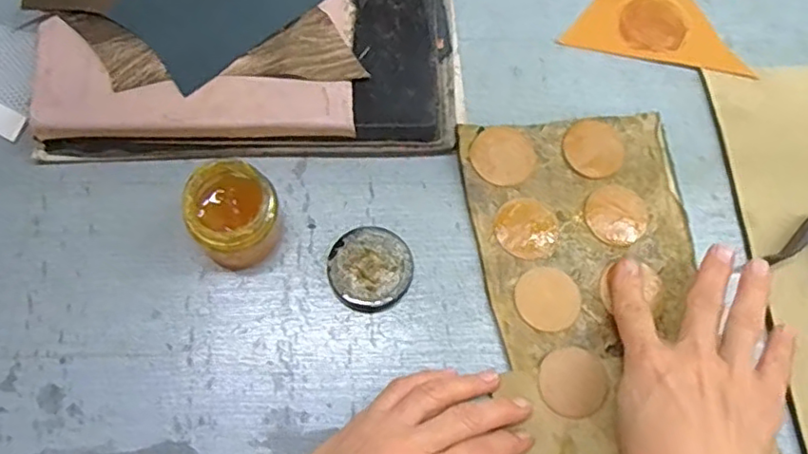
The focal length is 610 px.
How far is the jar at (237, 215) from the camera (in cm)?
40.7
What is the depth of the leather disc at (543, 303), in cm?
42.0
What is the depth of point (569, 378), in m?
0.400
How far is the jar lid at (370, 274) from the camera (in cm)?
42.7
